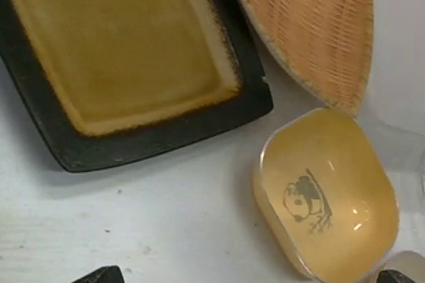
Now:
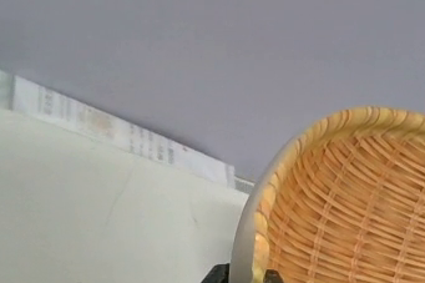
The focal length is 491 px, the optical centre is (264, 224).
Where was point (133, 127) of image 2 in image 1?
out of view
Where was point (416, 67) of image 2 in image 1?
out of view
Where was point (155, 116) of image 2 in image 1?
out of view
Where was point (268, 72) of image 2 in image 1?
out of view
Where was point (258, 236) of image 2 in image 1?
moved
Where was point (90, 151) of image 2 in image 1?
out of view
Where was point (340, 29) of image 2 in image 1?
out of view
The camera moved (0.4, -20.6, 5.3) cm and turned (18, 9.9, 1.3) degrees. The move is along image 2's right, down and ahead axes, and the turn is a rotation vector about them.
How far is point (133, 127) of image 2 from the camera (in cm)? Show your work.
Same point in image 1: out of view, so can't triangulate
Depth: about 57.8 cm
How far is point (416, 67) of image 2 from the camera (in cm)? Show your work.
Same point in image 1: out of view, so can't triangulate
Depth: about 58.4 cm
